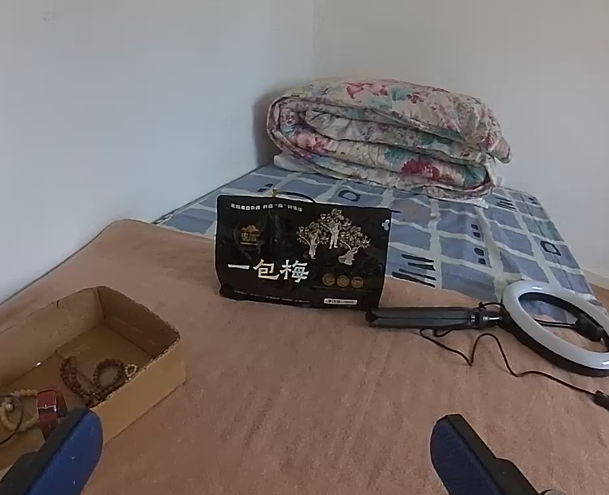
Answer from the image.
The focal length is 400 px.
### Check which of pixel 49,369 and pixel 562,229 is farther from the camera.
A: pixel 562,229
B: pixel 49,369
A

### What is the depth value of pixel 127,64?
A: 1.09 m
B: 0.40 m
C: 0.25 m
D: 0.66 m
D

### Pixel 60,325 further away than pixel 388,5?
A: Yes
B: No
B

